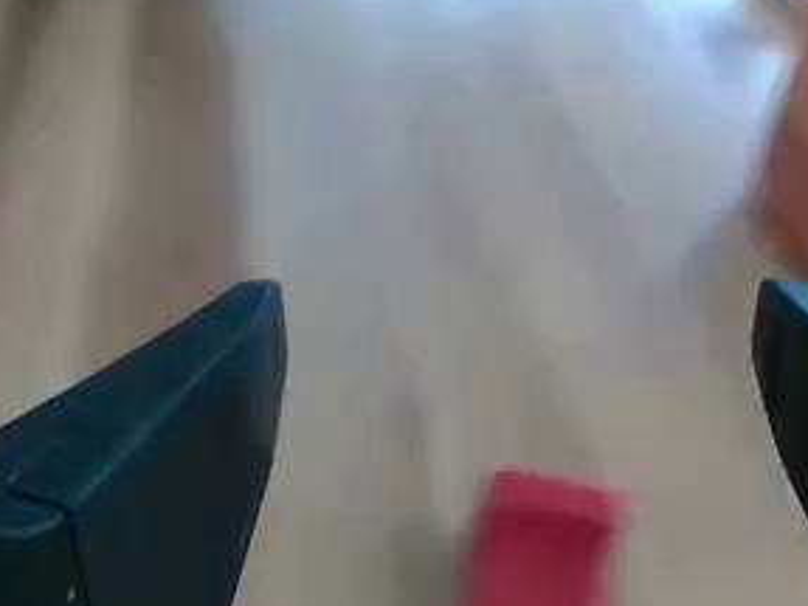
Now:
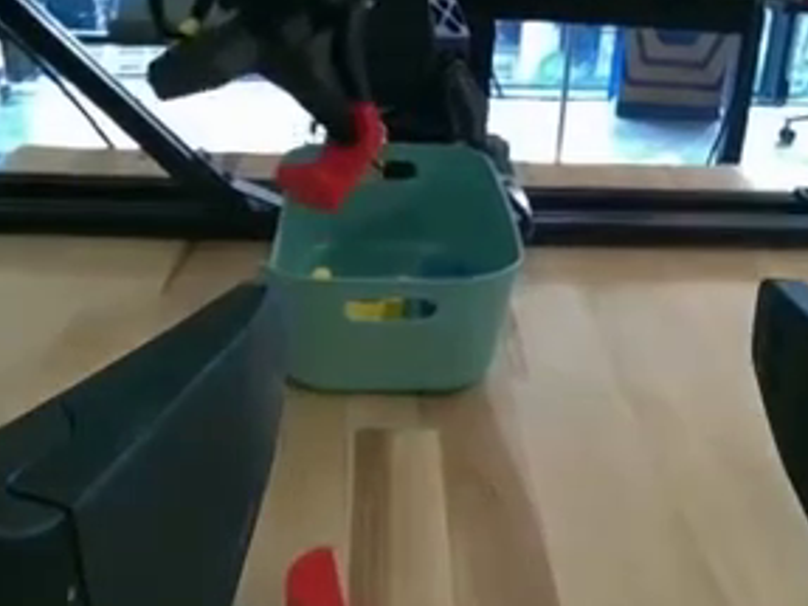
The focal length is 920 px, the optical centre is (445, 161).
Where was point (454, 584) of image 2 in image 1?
[111, 159]
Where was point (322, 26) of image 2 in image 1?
moved
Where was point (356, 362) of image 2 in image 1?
out of view
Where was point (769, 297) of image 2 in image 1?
on the gripper
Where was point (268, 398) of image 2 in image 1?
on the gripper
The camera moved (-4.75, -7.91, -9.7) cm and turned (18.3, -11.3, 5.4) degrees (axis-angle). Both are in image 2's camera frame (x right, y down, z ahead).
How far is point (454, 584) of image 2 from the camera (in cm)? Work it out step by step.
In image 1: (111, 159)
Lens distortion: small
With the camera's turn undone = (111, 159) rotated by (-18.3, 11.3, -5.4) degrees = (309, 480)
Shift in x = 309 − 454 = -145 px
Pixels from centre = 309 − 445 = -136 px
Depth = (focal length × move right − pixels from centre × move ahead) ÷ shift = (920 × (-4.75) − (-136) × (-9.7)) ÷ (-145) = (-4370 − 1319.2) ÷ (-145) = -5689.2 ÷ (-145) = 39.2 cm
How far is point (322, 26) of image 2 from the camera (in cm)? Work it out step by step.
In image 1: it moved, so can't triangulate
Depth ≈ 47.4 cm
